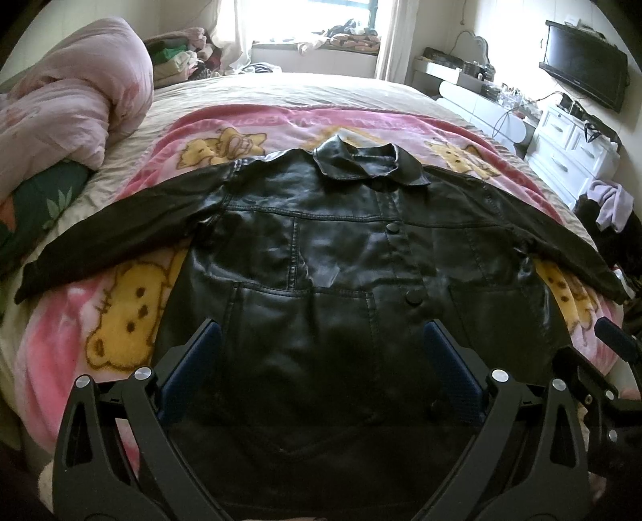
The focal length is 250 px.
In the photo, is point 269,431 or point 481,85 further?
point 481,85

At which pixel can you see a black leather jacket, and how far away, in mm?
(329, 256), 268 mm

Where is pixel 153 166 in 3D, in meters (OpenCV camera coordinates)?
(-0.346, -0.186, 0.404)

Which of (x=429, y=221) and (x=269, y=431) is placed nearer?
(x=269, y=431)

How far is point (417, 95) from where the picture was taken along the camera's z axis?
115.1 cm

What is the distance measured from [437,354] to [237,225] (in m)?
0.251

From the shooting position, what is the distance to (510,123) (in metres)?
1.136

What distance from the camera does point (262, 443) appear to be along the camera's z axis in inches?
5.26

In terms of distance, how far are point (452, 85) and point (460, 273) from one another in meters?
2.333

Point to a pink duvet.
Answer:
(68, 100)

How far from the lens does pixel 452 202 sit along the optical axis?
35.2 cm

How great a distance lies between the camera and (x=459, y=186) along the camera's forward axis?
38.7 cm

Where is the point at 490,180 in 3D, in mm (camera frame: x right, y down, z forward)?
(399, -177, 460)

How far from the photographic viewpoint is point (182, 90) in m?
1.031

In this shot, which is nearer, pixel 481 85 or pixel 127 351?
pixel 127 351

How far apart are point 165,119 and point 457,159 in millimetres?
948

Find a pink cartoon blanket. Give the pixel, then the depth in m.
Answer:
(120, 320), 0.189 m

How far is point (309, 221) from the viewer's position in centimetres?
30.3

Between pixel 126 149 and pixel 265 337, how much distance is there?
725 mm

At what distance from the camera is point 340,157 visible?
383 mm
